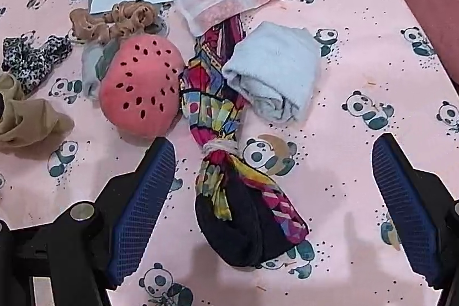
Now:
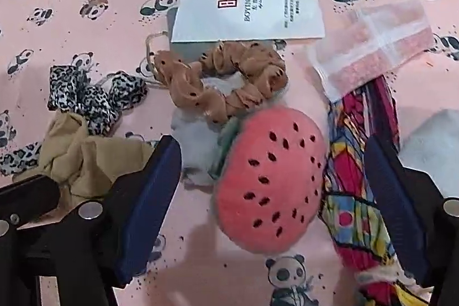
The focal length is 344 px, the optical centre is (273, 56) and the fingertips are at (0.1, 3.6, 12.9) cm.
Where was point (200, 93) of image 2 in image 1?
[93, 26]
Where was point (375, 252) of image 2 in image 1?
[214, 128]
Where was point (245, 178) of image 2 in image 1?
[117, 74]
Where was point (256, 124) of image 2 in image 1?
[127, 41]
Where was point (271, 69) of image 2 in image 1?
[140, 8]
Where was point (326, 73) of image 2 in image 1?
[191, 16]
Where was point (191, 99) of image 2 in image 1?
[88, 31]
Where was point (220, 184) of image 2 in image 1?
[103, 82]
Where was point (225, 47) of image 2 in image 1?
[120, 7]
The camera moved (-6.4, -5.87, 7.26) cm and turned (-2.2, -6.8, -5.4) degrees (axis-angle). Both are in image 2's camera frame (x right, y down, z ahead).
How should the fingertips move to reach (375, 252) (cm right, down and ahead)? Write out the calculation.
Same point in image 1: (214, 128)
Lens distortion: too large to triangulate
Depth ≈ 13.9 cm
Right of the camera ≈ 4.8 cm
Down from the camera ≈ 9.3 cm
From the fingertips = (right, down, depth) - fingertips = (4.8, 9.3, 13.9) - (0.1, 3.6, 12.9) = (4.7, 5.7, 1.0) cm
Between the fingers? no
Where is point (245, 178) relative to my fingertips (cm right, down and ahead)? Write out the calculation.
Same point in image 1: (117, 74)
Lens distortion: large, but it has little effect on this depth
Corrected for the turn = (117, 74) rotated by (2.2, 6.8, 5.4) degrees = (164, 48)
Shift in y = 48 - 178 = -130 px
Pixels from centre = 48 - 56 = -8 px
Depth = (focal length × move down - pixels from centre × move ahead) / shift = (344 × (-5.87) - (-8) × 7.26) / (-130) = (-2019.28 - (-58.08)) / (-130) = -1961.2 / (-130) = 15.1 cm
Right of the camera ≈ -1.3 cm
Down from the camera ≈ 5.6 cm
From the fingertips = (right, down, depth) - fingertips = (-1.3, 5.6, 15.1) - (0.1, 3.6, 12.9) = (-1.4, 2.0, 2.2) cm
Between the fingers? no
